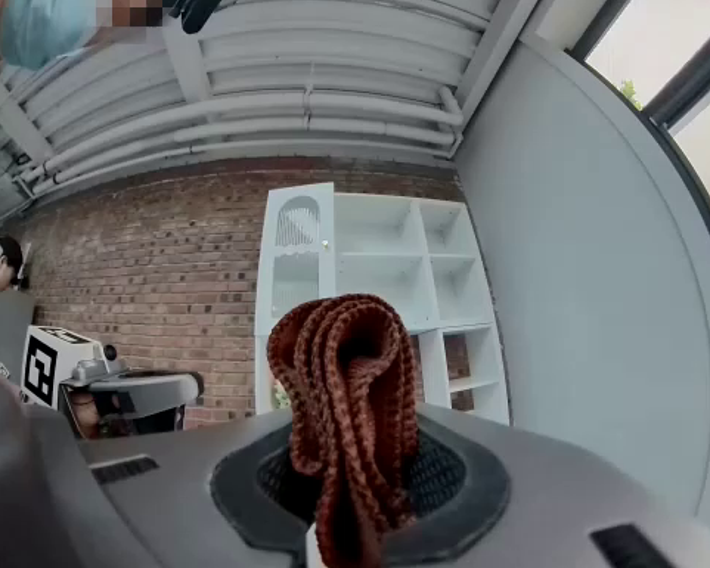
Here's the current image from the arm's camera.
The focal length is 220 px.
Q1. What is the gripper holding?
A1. The gripper is holding a folded reddish-brown knitted cloth.

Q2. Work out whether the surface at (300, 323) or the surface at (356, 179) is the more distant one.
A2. The surface at (356, 179)

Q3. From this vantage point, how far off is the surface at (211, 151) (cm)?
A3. 137 cm

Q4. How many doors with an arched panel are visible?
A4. One door

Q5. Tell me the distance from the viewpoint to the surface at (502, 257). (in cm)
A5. 123 cm

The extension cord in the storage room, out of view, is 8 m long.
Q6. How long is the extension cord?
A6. 8 m

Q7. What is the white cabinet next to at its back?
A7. The white cabinet is next to a brick wall.

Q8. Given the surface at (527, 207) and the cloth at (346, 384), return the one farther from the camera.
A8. The surface at (527, 207)

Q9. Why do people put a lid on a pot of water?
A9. A lid traps heat so the water boils faster.

